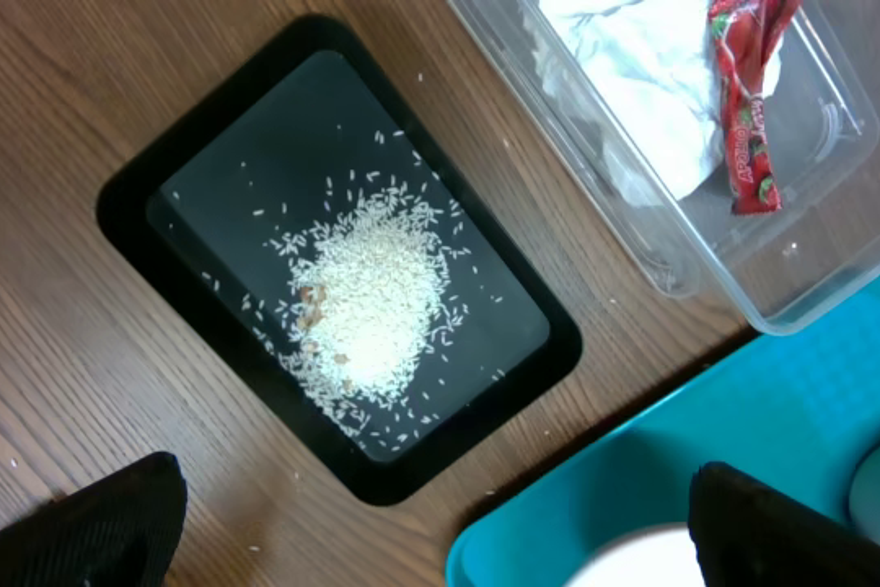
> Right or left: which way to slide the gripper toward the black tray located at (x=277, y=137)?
left
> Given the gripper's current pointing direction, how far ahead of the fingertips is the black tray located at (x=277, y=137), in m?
0.279 meters
